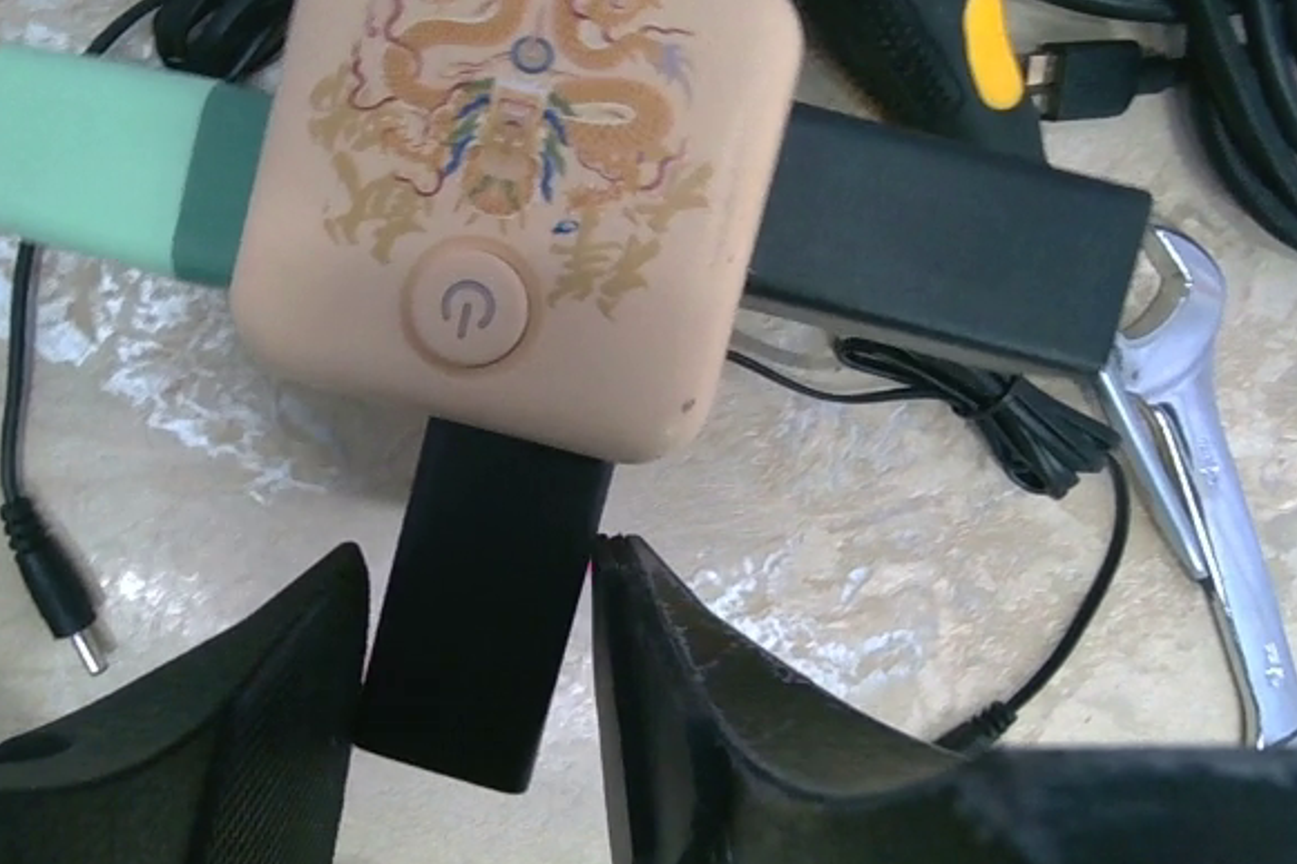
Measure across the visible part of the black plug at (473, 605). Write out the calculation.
Real span: about 2.3 cm
Edges: (390, 584), (569, 631)
Span in pixels = sqrt((569 - 390)^2 + (631 - 584)^2) = 185 px
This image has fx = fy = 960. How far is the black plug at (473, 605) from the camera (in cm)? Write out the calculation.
Depth = focal length * real span / span in pixels = 960 * 2.3 / 185 = 11.9 cm
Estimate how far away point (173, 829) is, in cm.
5.7
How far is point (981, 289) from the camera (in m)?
0.11
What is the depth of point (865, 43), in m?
0.17
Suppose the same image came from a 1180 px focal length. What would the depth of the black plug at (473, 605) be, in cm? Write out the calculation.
Depth = focal length * real span / span in pixels = 1180 * 2.3 / 185 = 14.7 cm
